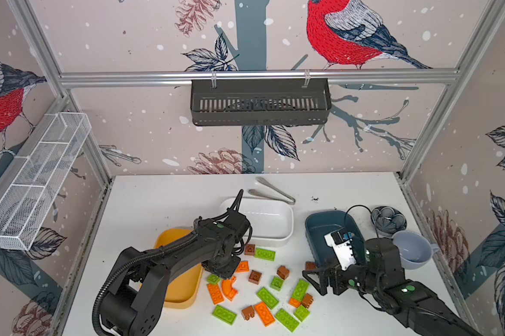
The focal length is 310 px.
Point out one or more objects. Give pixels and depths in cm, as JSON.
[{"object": "white wire mesh shelf", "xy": [33, 180], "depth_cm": 80.6}, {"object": "metal tongs", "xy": [269, 190], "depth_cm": 121.4}]
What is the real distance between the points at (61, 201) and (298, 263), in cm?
78.6
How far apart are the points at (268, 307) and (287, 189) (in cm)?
47.7
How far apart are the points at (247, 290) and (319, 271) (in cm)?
28.3
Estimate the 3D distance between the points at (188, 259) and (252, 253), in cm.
44.8
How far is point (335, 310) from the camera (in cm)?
90.3
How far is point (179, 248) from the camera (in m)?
0.580
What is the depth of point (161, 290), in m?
0.505
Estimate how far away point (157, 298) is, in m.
0.506
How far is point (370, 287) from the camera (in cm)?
68.5
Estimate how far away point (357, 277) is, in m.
0.707
